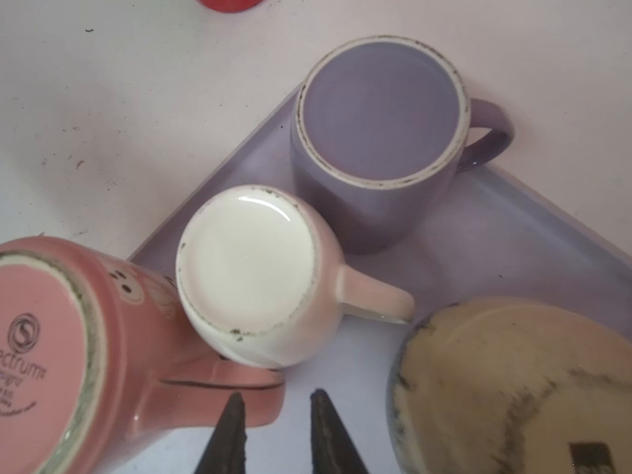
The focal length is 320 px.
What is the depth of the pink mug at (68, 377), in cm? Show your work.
Real size ≈ 7.9 cm
Edge pixels: (14, 241), (105, 470)
Size in pixels = sqrt((105 - 14)^2 + (470 - 241)^2) = 246 px
Depth = focal length * real size / size in pixels = 320 * 7.9 / 246 = 10.3 cm
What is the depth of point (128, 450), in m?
0.108
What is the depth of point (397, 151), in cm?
13.3
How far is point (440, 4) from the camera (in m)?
0.257
